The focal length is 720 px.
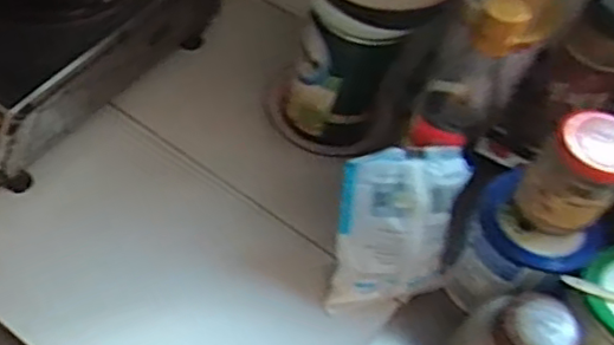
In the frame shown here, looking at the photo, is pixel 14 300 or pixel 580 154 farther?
pixel 14 300

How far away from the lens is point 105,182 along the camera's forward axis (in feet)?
2.51

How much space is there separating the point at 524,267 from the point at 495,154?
4.89 inches

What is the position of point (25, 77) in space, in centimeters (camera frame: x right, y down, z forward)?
(-27.0, -9.2, 66.5)

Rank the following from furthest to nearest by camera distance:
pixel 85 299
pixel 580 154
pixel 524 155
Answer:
1. pixel 85 299
2. pixel 524 155
3. pixel 580 154

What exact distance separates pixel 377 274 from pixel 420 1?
9.46 inches

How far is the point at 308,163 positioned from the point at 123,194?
0.667 feet

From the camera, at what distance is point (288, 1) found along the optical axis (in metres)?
0.92

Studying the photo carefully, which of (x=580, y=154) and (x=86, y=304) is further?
(x=86, y=304)

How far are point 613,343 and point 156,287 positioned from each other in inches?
17.57

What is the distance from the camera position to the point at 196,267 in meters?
0.78

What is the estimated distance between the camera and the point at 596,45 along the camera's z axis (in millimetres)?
677

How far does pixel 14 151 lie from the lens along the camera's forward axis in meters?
0.65

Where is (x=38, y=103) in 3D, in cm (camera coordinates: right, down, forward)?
(-24.9, -6.5, 64.3)

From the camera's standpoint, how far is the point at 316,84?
73.3 centimetres

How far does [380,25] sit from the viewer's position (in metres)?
0.66

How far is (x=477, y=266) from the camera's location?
27.06 inches

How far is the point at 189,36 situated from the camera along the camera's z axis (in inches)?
33.33

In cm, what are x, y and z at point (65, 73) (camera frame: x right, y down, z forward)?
(-22.6, -9.3, 65.4)

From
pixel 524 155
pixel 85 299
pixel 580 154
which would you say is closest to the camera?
pixel 580 154

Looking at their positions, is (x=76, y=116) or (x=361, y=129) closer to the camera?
(x=76, y=116)

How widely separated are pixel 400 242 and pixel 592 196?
0.15 meters

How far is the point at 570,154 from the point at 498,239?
95 mm
